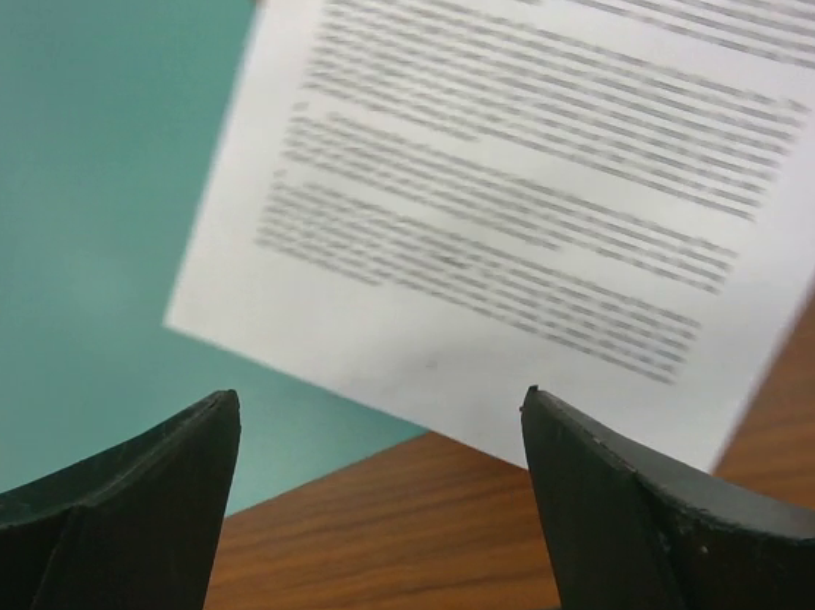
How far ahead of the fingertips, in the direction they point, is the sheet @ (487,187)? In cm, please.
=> 8.9 centimetres.
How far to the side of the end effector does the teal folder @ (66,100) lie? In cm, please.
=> Left: 13.1 centimetres.
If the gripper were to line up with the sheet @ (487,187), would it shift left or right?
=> Right.
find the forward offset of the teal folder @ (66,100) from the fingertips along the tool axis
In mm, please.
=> 145 millimetres.
